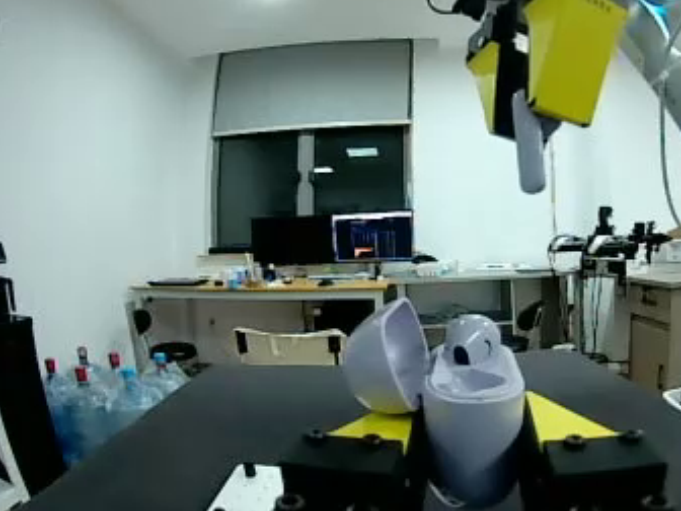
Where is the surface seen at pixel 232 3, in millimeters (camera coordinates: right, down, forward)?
(-801, -1535, 2323)

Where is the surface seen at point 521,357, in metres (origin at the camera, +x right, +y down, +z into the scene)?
(0.306, 0.183, 0.677)

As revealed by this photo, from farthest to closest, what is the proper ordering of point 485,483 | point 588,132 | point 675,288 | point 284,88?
point 284,88, point 588,132, point 675,288, point 485,483

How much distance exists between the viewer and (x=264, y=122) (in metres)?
3.149

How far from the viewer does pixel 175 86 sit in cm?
302.7

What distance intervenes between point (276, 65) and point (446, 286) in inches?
83.66

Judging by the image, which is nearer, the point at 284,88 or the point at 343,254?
the point at 343,254

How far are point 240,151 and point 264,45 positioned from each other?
83.2 centimetres

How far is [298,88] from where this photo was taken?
3.095 meters

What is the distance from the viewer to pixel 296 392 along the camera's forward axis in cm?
61.3

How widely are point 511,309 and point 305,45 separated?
2494 mm

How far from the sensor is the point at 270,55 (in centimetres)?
313.0

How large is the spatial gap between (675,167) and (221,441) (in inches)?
136.86

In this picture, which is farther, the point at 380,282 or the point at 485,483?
the point at 380,282

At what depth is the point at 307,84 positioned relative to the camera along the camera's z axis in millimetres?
3082

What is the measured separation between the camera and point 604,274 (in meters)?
1.916

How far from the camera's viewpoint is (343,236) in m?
2.795

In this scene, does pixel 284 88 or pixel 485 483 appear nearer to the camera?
pixel 485 483

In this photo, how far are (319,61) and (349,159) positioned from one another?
81.3cm

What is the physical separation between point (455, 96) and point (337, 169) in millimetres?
1015

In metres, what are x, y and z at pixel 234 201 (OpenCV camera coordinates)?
(-0.842, -0.397, 3.242)

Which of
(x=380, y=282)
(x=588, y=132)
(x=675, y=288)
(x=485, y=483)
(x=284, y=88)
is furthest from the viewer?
(x=284, y=88)

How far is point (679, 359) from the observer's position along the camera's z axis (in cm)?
132.0
